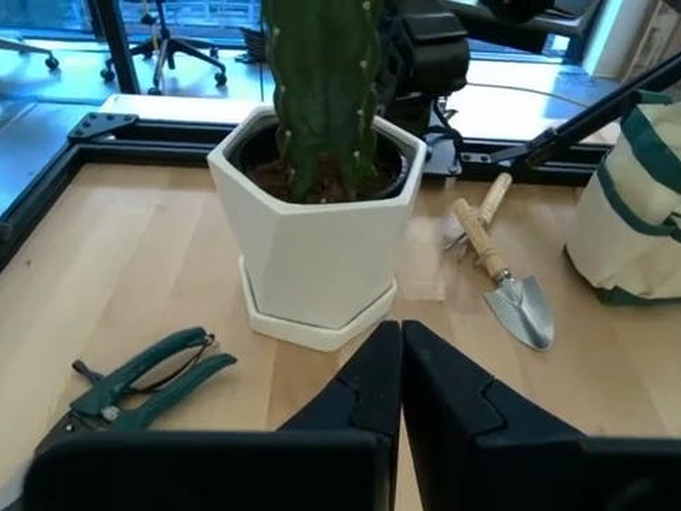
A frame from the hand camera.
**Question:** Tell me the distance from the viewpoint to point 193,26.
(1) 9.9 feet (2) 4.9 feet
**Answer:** (1) 9.9 feet

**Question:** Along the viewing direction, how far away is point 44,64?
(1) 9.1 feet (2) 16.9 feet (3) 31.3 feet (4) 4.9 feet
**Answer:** (1) 9.1 feet

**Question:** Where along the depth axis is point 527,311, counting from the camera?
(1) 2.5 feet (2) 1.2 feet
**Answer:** (2) 1.2 feet

